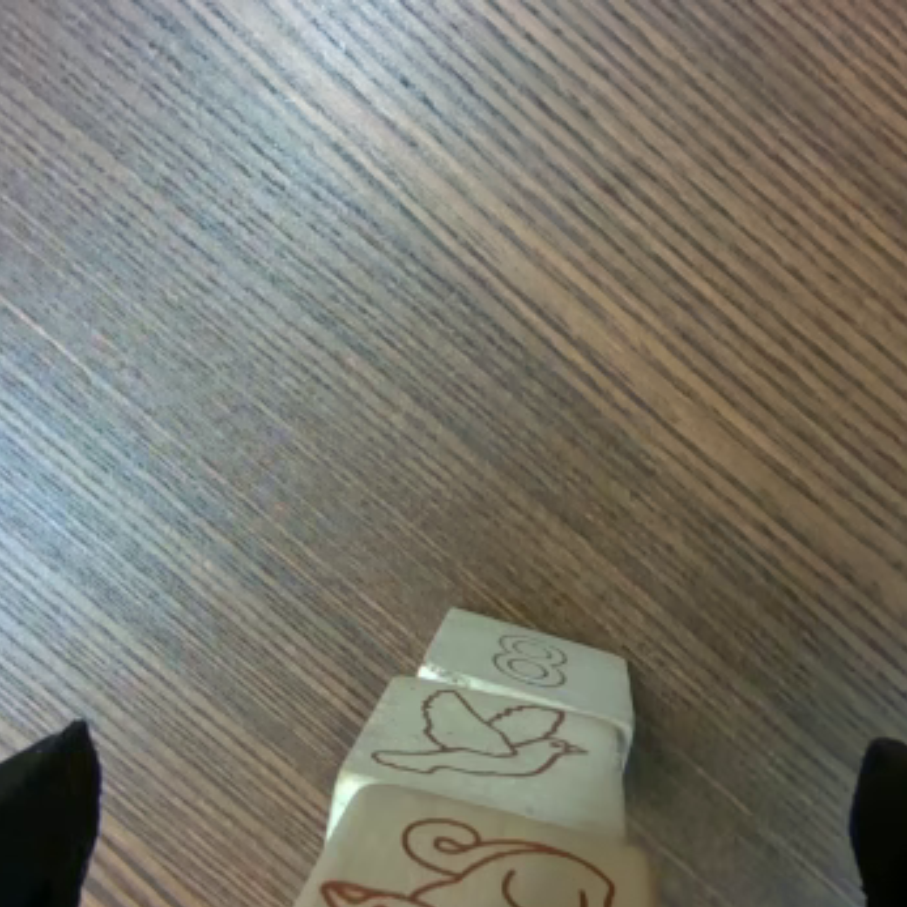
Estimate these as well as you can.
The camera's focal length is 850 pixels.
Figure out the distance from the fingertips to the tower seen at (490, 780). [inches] Around 0.2 inches, I'd say.
